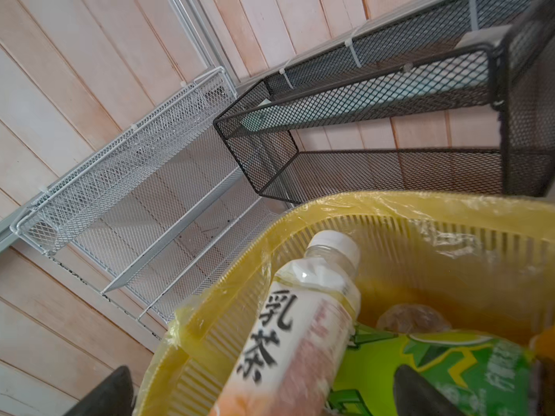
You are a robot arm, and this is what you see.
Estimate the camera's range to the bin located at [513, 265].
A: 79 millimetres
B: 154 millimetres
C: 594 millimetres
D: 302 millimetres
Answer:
B
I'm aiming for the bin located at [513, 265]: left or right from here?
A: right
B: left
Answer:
A
